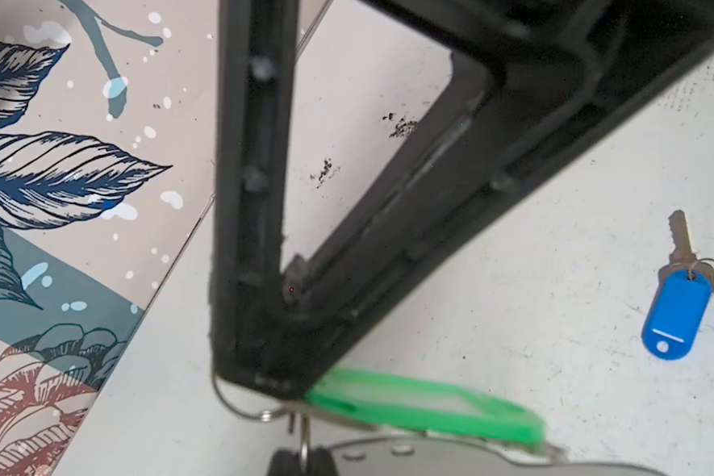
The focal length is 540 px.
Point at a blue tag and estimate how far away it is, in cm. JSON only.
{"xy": [680, 306], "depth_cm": 29.1}
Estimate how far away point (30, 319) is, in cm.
53.5
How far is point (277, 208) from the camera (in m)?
0.075
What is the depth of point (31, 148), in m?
0.532
